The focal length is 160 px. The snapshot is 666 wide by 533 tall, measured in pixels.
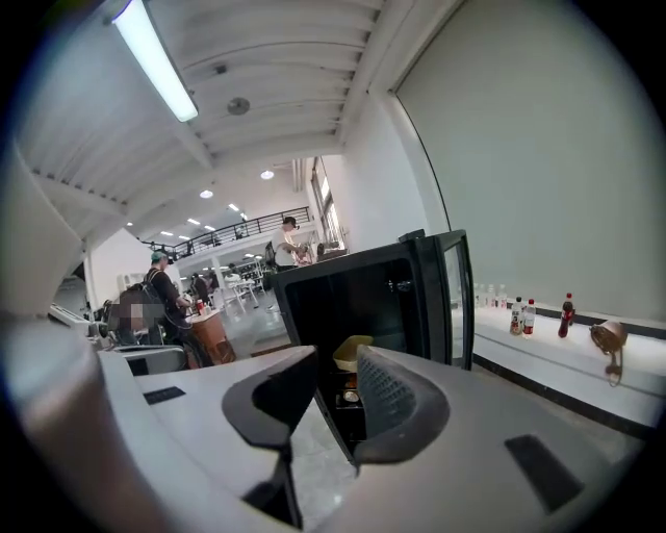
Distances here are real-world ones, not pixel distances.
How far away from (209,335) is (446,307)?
2554 mm

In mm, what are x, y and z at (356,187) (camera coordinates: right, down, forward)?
(335, -1305, 2375)

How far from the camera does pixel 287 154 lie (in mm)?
2163

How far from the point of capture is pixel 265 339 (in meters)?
2.186

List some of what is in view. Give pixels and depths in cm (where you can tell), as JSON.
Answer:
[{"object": "container", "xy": [353, 353]}, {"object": "fridge", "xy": [354, 293], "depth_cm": 69.1}]

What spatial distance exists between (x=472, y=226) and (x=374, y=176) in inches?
51.78

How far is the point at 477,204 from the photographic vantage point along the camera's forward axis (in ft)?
3.118

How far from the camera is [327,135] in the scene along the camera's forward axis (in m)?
2.255

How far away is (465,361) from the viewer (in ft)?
1.745

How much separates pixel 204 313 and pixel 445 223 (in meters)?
3.145

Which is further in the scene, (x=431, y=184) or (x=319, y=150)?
(x=319, y=150)

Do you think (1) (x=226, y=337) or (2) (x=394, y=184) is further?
(1) (x=226, y=337)

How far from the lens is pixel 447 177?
3.683 ft

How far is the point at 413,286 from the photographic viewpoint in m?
0.352

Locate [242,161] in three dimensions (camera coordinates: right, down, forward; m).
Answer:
(-1.455, -1.684, 2.001)

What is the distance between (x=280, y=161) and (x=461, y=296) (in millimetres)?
2923

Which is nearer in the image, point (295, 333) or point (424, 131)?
point (295, 333)

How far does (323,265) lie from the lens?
402 millimetres
